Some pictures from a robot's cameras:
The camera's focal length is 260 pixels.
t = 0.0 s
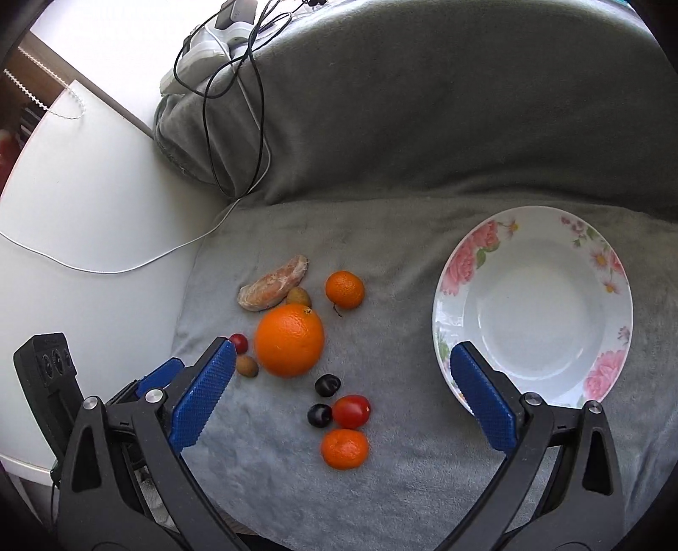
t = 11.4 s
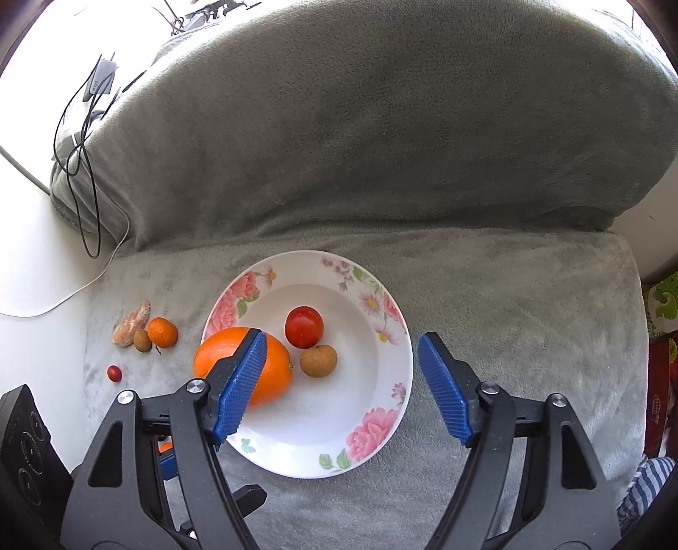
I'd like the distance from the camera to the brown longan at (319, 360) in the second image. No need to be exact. 0.18m
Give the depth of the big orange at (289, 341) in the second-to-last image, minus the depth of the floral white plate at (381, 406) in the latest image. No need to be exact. 0.06m
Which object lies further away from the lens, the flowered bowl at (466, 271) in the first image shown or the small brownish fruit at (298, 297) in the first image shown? the small brownish fruit
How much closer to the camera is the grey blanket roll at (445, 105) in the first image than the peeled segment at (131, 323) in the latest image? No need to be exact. 0.09m
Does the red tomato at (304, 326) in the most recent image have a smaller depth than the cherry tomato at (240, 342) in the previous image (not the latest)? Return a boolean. true
